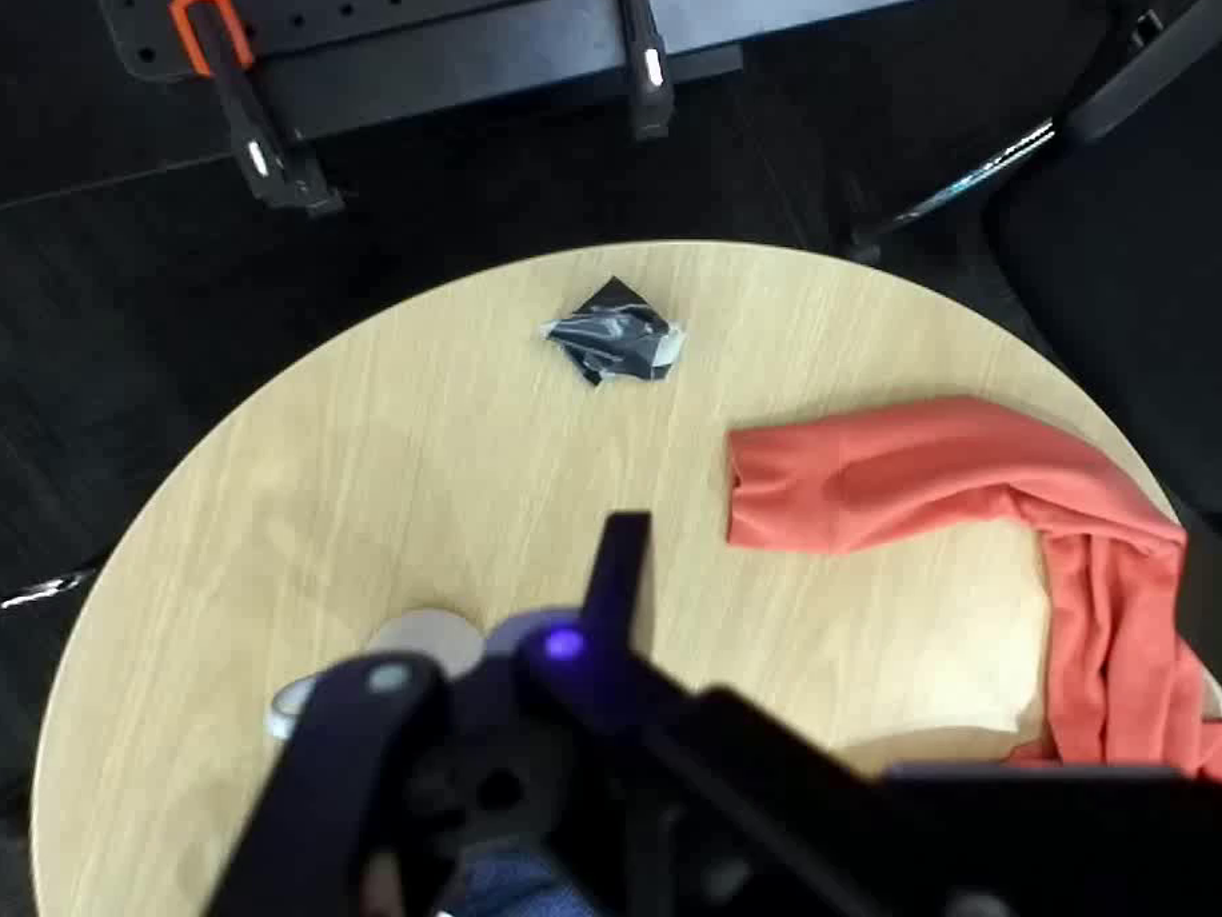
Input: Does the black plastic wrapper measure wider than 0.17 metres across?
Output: no
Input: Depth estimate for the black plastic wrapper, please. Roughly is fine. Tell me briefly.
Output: The black plastic wrapper lies at roughly 0.66 metres from the camera.
